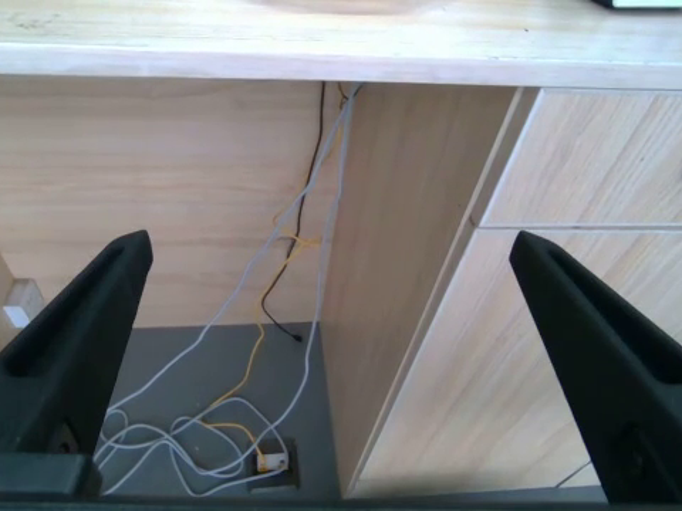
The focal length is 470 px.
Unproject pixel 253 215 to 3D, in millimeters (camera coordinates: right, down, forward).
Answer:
(-191, -88, 1030)

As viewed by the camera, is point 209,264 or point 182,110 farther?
point 209,264

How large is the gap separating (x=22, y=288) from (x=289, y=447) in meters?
0.734

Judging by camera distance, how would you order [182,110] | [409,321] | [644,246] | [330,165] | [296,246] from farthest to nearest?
[296,246] > [330,165] > [182,110] > [409,321] > [644,246]

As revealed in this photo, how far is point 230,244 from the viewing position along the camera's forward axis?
1086 millimetres

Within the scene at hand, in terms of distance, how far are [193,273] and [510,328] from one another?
2.663 ft

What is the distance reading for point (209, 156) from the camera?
909 mm

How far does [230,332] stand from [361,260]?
61.9cm

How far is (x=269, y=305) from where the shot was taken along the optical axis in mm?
1265

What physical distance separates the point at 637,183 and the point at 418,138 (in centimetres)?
21.2

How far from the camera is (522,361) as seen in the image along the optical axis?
605 millimetres

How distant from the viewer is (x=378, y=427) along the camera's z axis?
2.398 feet

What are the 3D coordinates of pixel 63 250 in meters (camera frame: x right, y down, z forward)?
(-0.632, -0.011, 1.031)

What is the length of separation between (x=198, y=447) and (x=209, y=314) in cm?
34.4

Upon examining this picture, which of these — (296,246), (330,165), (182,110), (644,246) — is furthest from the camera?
(296,246)

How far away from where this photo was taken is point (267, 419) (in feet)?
3.772

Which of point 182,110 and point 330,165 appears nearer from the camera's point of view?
point 182,110

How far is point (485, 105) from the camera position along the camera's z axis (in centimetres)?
37.9

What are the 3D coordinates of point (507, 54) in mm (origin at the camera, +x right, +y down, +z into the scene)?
(103, -125, 305)

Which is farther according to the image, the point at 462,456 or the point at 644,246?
the point at 462,456

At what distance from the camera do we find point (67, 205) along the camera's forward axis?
94.5 centimetres

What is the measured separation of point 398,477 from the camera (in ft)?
2.910

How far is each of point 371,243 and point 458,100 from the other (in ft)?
1.120
